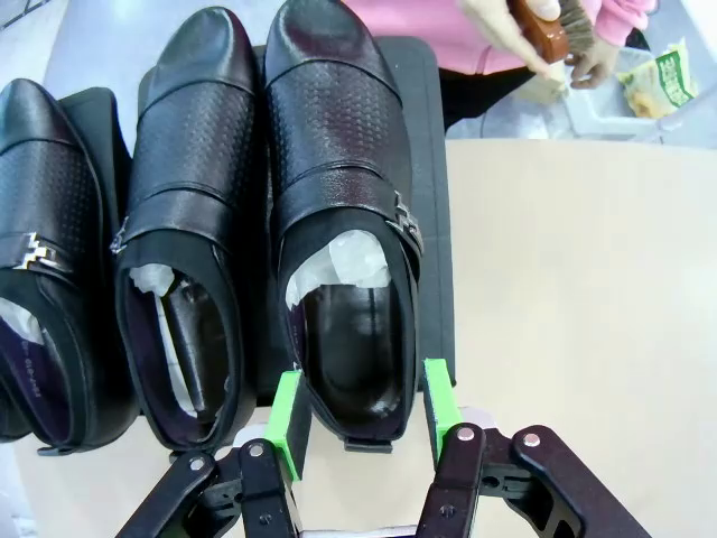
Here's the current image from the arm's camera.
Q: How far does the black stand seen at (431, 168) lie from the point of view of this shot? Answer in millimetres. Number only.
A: 263
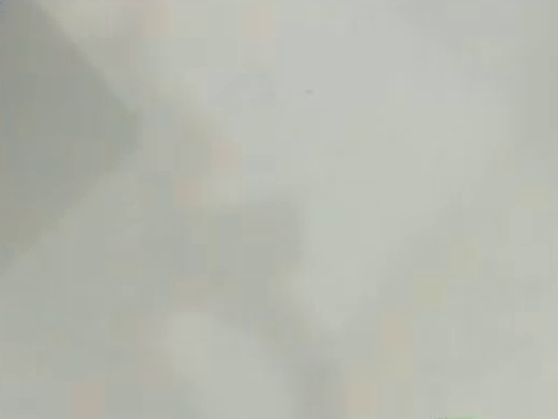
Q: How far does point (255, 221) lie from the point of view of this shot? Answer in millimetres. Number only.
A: 289
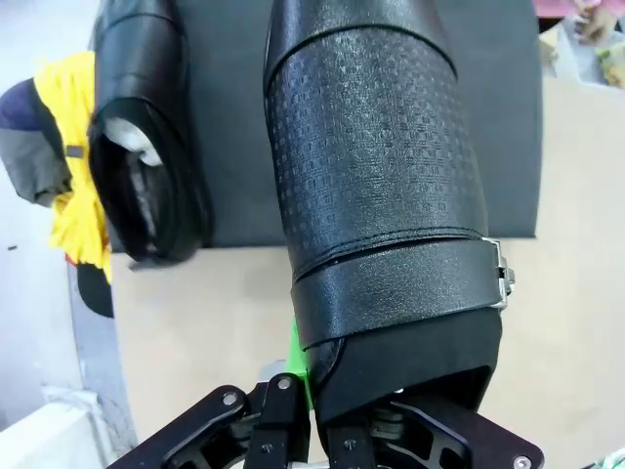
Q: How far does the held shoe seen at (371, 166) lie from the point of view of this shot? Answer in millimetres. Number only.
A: 91
